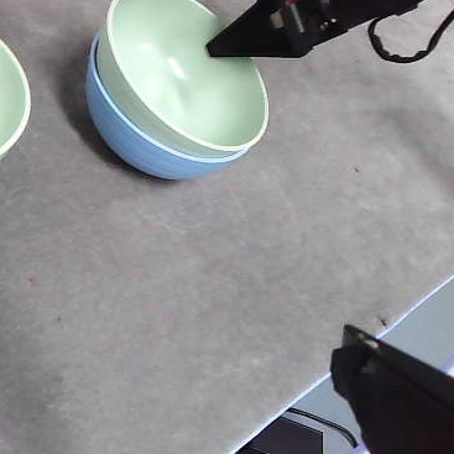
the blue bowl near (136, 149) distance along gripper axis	26.1 cm
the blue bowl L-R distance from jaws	left 0.9 cm
